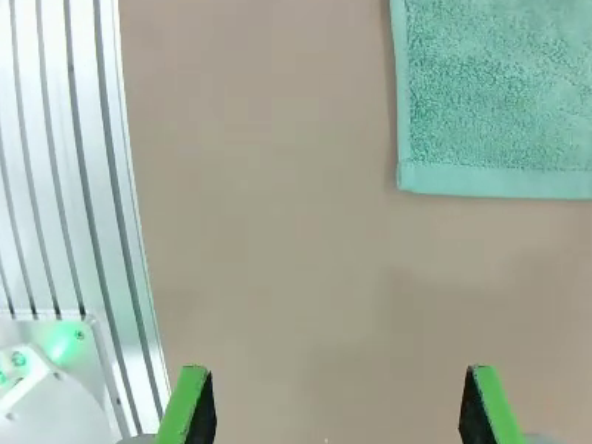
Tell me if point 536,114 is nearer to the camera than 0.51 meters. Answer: Yes
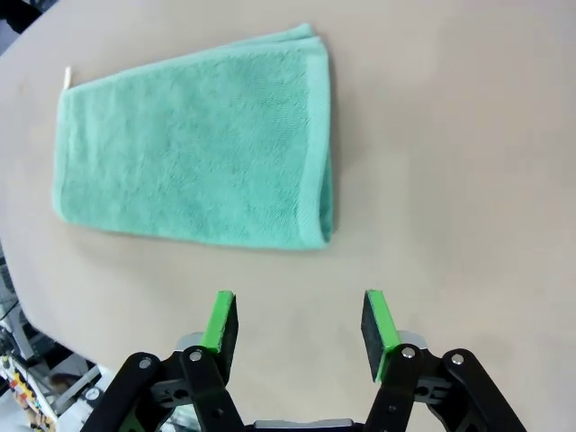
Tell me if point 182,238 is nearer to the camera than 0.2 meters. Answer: No
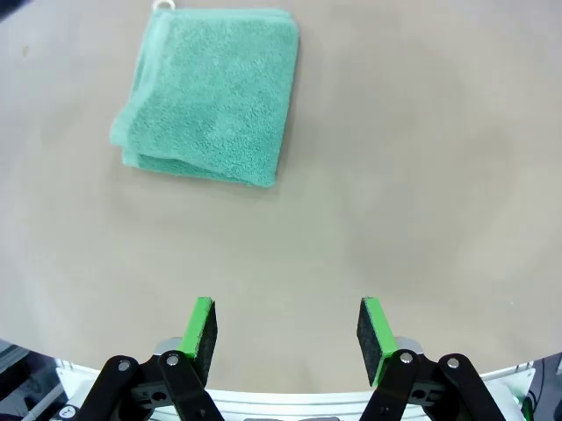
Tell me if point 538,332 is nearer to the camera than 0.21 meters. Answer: No
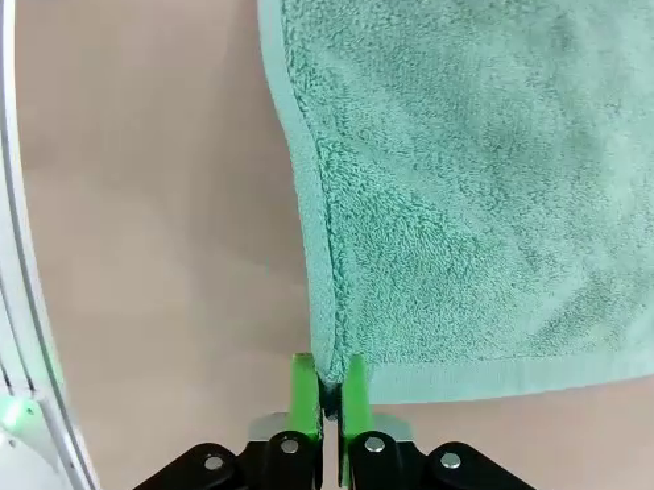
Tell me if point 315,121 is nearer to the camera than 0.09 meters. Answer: No
